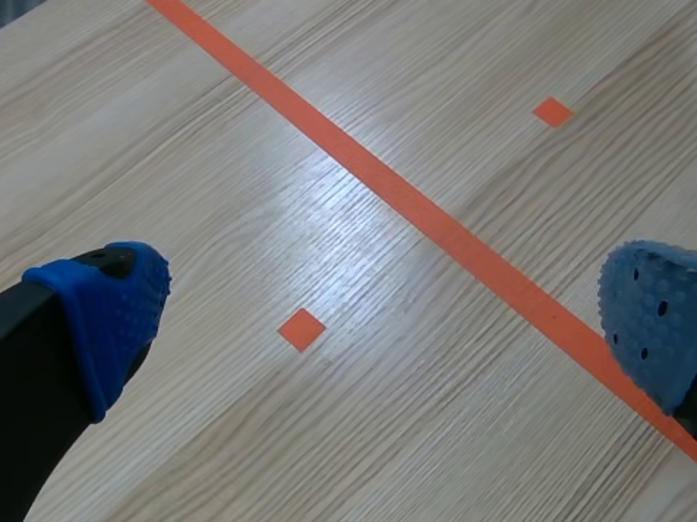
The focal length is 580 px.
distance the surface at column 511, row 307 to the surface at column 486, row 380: 4.4 cm
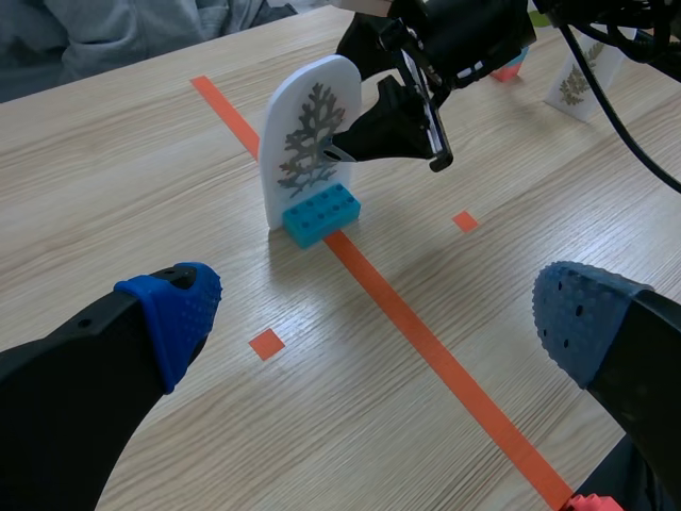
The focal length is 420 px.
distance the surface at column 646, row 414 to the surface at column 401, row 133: 22.8 cm
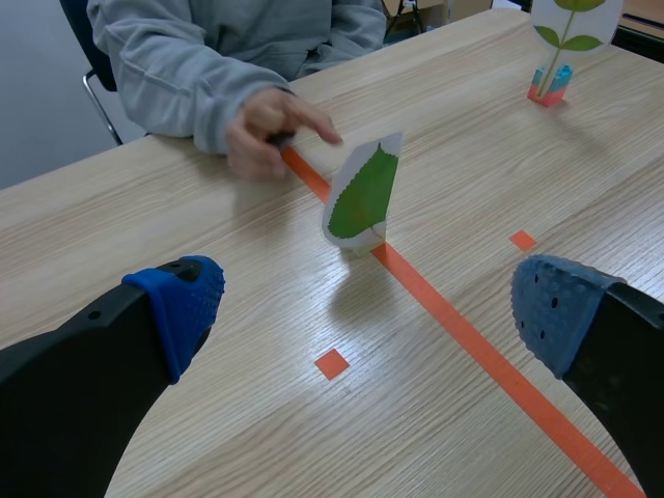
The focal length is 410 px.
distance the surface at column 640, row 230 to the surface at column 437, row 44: 42.5 cm
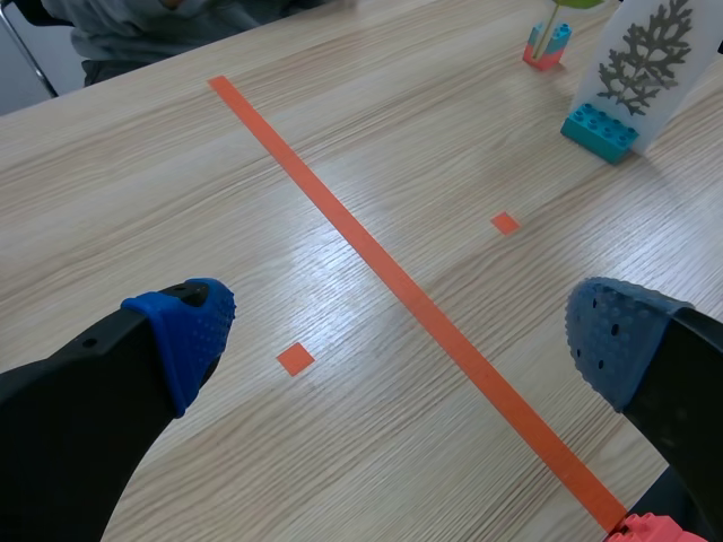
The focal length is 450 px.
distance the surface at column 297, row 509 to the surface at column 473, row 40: 54.7 cm
